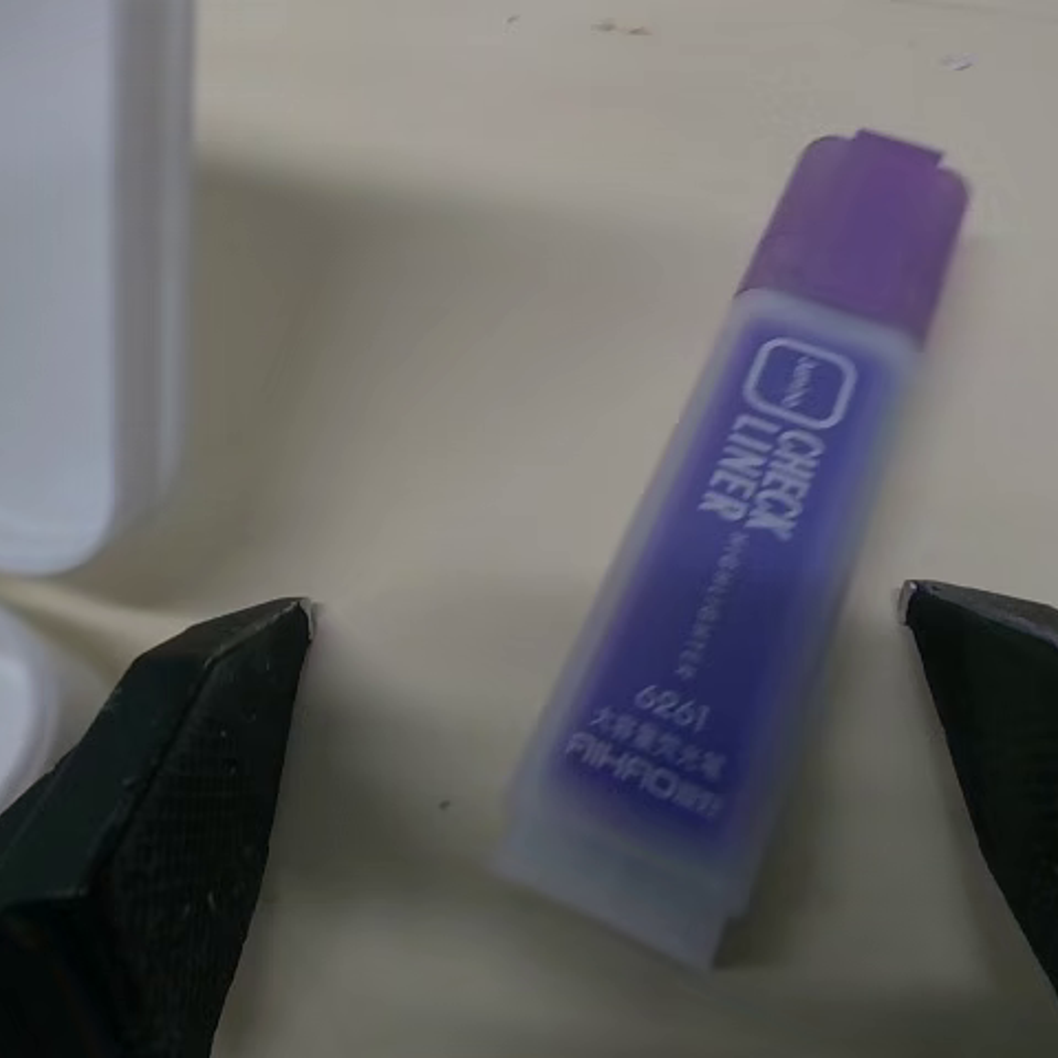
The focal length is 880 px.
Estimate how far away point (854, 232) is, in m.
0.11
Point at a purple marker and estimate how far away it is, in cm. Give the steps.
Location: (748, 598)
Edge pixels: (643, 495), (852, 572)
Size in pixels = sqrt((852 - 643)^2 + (572 - 495)^2) = 223 px
Actual size: about 2.4 cm
Depth = focal length * actual size / size in pixels = 880 * 2.4 / 223 = 9.5 cm
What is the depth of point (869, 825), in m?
0.09
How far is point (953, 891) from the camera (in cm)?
8.8
